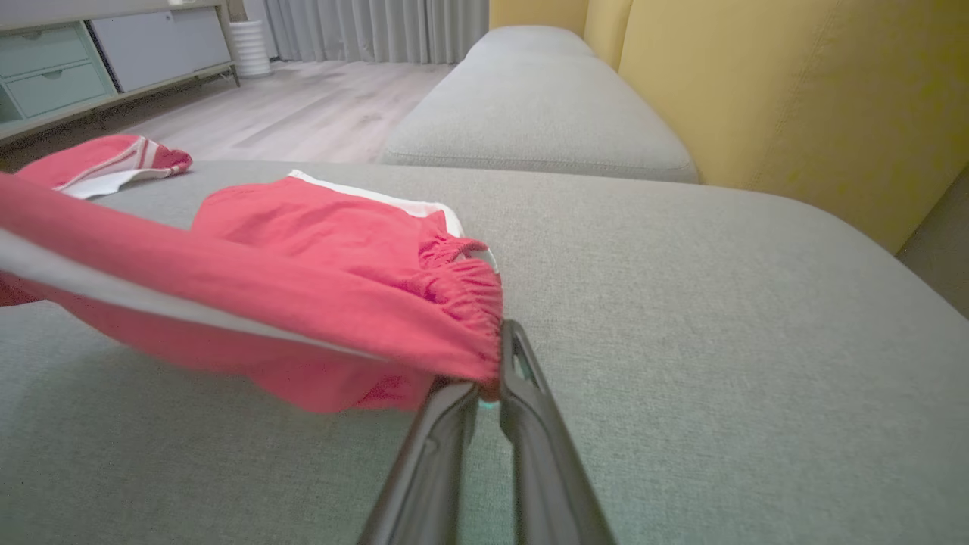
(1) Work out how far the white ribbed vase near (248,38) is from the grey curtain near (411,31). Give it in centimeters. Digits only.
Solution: 131.0
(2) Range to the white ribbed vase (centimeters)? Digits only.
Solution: 264.9
